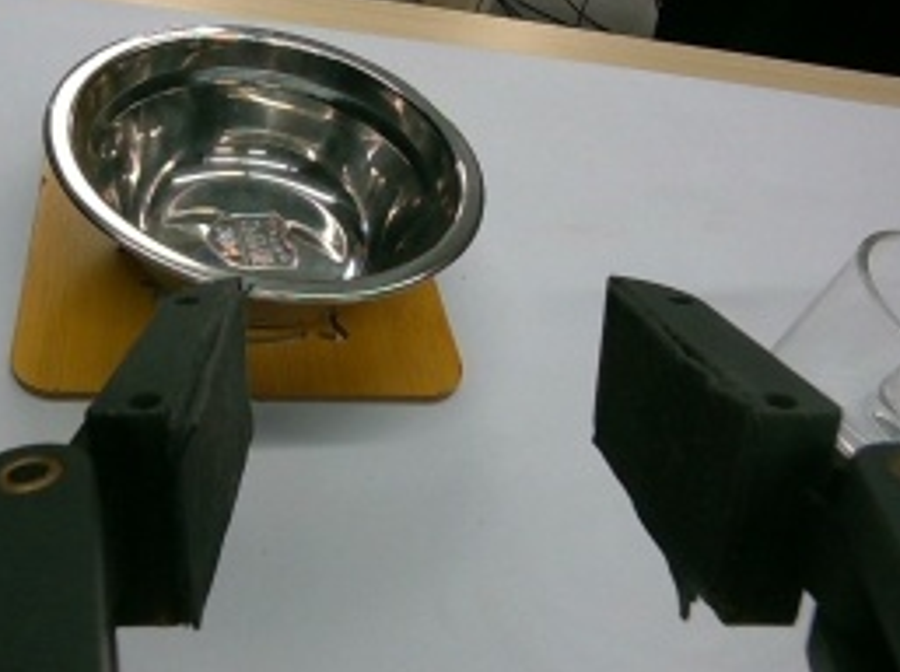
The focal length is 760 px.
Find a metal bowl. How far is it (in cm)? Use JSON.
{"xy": [264, 166], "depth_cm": 28.9}
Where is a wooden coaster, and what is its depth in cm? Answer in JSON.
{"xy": [365, 351], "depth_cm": 25.1}
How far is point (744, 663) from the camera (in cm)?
21.1
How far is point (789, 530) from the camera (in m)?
0.072
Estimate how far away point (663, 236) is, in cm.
34.9
